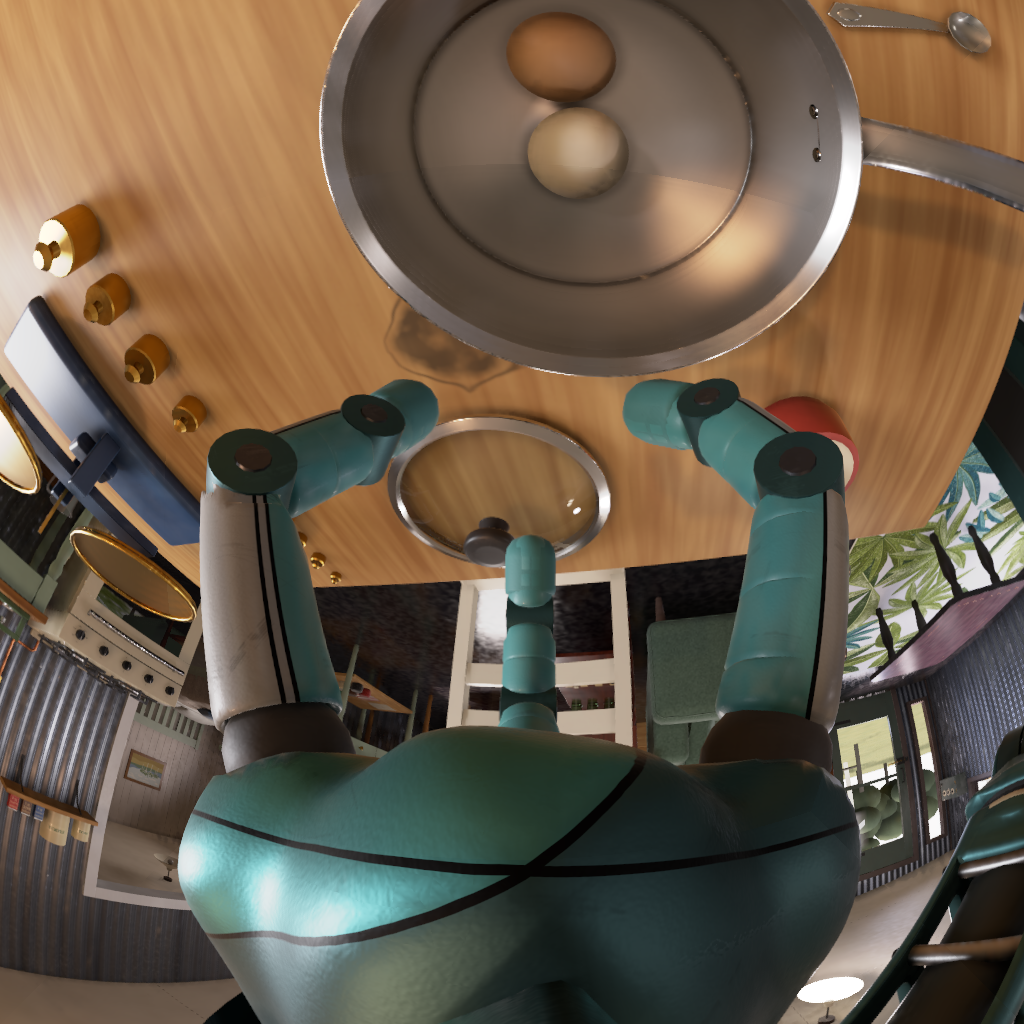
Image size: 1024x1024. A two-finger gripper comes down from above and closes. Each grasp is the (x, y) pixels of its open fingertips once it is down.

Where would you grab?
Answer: [[97, 266], [127, 325]]

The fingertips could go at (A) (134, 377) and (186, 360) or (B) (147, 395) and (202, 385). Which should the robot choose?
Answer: A

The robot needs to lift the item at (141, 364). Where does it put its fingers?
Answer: [[130, 329], [171, 382]]

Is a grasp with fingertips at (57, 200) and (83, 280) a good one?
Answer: Yes

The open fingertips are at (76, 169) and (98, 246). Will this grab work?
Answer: No

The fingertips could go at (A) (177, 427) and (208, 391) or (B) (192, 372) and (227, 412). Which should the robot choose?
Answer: A

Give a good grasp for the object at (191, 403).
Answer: [[174, 391], [204, 432]]

